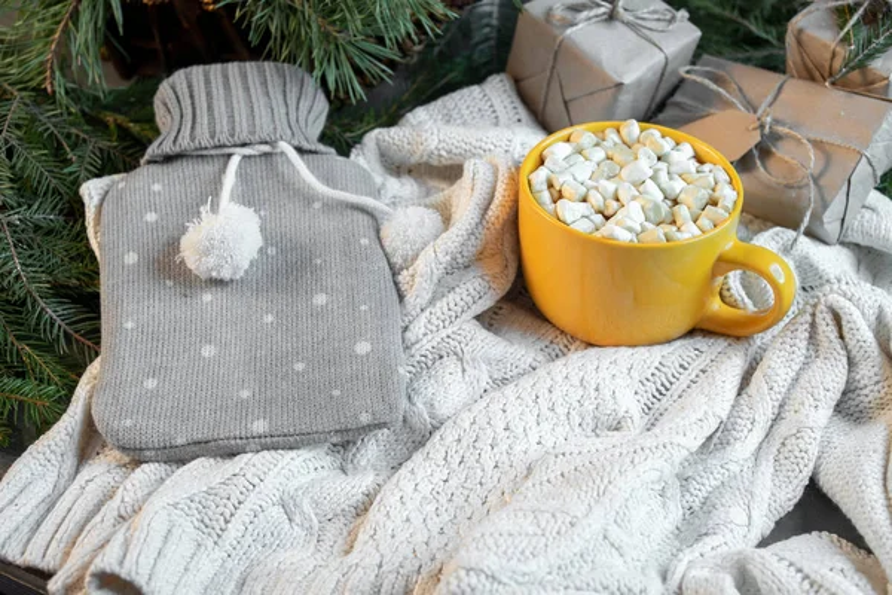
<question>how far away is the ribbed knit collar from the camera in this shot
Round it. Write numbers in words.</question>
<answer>Ninety-one centimetres</answer>
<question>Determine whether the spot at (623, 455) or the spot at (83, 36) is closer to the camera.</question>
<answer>The spot at (623, 455)</answer>
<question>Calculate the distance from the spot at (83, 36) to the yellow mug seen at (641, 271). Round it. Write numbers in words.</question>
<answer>Thirty-eight centimetres</answer>
